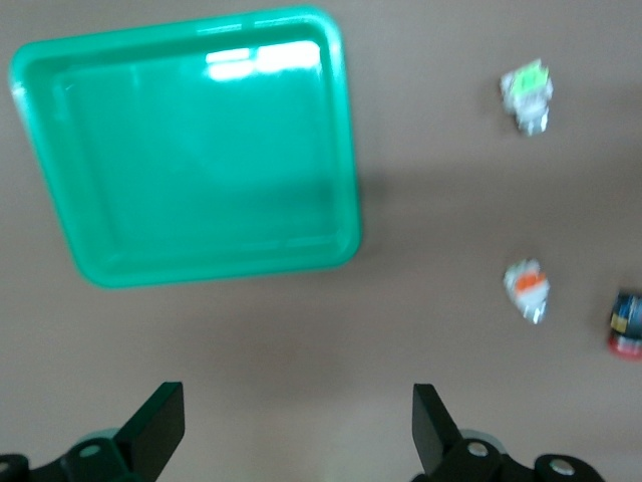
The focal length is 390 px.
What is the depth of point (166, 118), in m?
0.42
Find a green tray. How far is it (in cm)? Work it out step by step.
Position in the image: (193, 141)
Opposite edges: (42, 168), (350, 133)
Apparent span = √((350 − 42)² + (168 − 133)²) = 310 px
Real span ≈ 32.8 cm
Depth = focal length × real span / apparent span = 390 × 32.8 / 310 = 41.3 cm
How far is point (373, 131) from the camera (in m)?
0.42
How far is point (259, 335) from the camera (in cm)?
50.3
